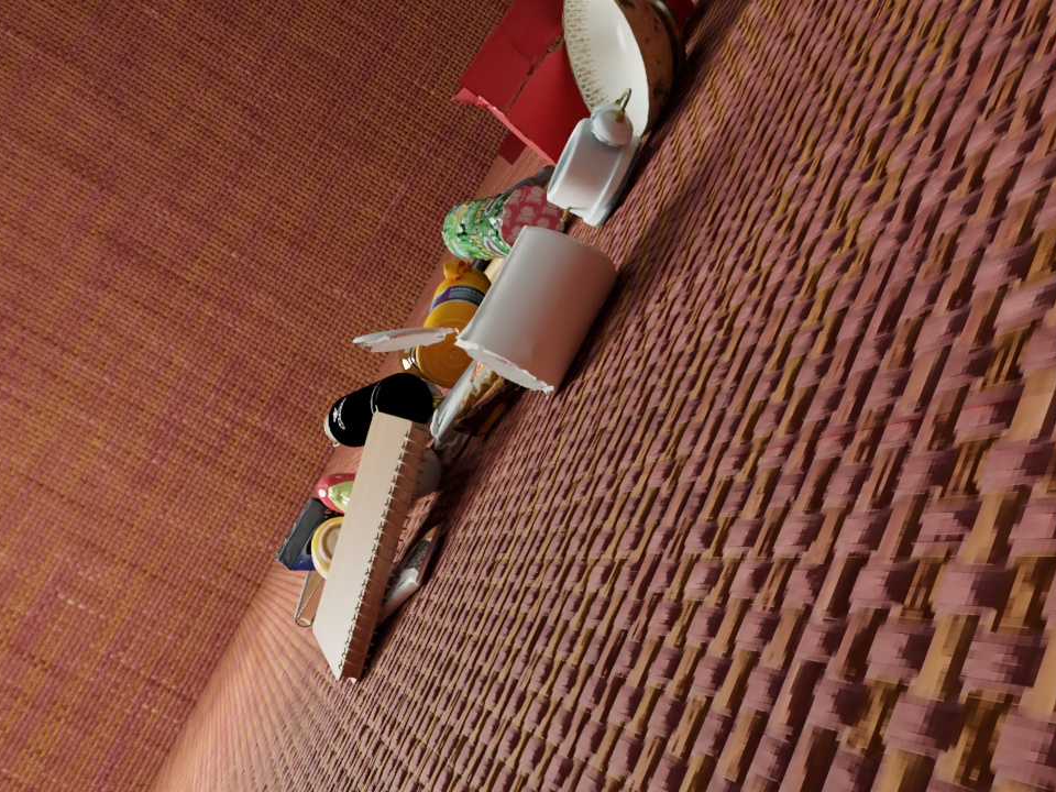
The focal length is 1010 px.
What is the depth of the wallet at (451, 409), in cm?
95.4
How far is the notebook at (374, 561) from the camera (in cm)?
85.8
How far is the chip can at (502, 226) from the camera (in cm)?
111.7
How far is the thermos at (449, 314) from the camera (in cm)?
112.5
